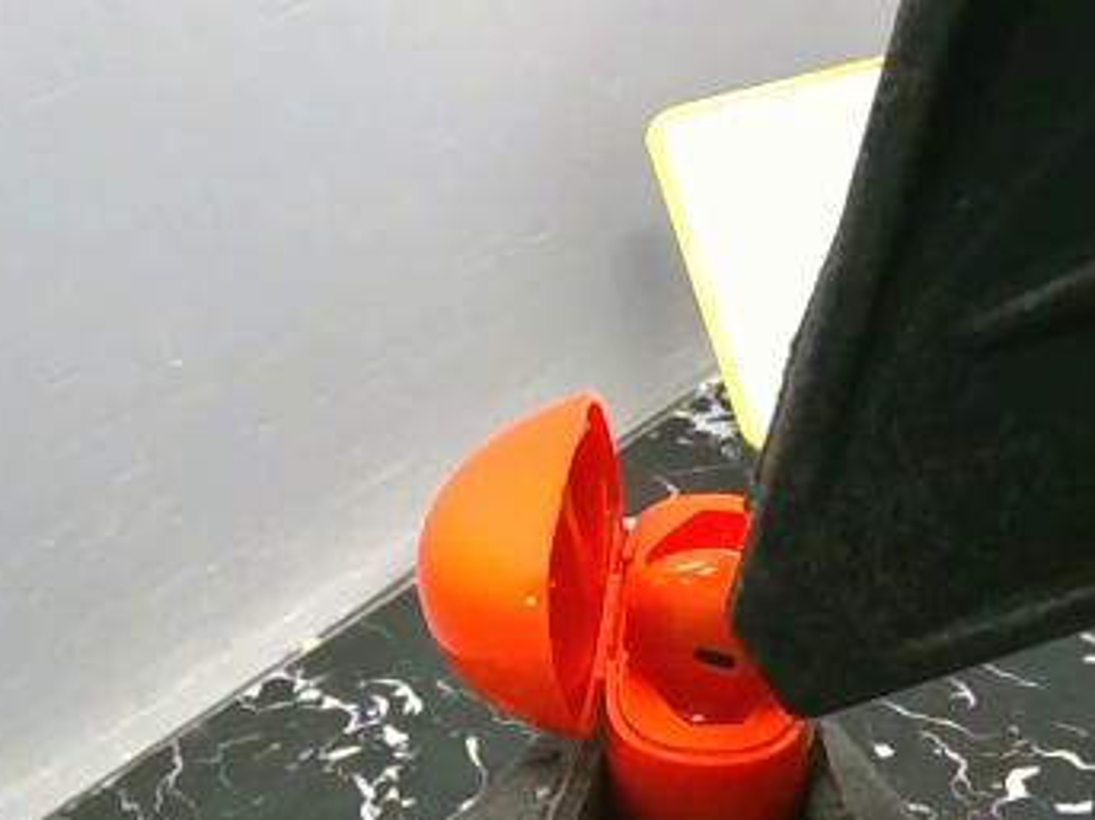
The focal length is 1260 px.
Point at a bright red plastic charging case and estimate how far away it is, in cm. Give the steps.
Location: (569, 617)
Edge pixels: (476, 452), (800, 800)
Span in pixels = √((800 − 476)² + (800 − 452)²) = 475 px
Actual span ≈ 4.8 cm
Depth = focal length × actual span ÷ span in pixels = 1260 × 4.8 ÷ 475 = 12.7 cm
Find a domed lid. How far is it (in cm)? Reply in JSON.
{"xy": [521, 547], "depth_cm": 11.7}
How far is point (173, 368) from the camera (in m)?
0.519
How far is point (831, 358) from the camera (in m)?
0.088
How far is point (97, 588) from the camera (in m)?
0.517
